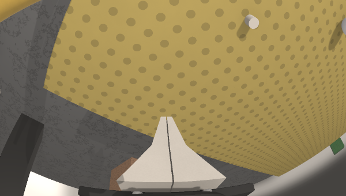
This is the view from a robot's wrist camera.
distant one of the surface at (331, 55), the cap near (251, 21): surface at (331, 55)
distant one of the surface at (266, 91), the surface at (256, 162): surface at (256, 162)
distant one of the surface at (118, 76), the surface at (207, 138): surface at (207, 138)
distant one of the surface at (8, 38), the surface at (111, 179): surface at (111, 179)
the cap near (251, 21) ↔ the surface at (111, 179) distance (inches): 100
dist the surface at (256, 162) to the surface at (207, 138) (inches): 13
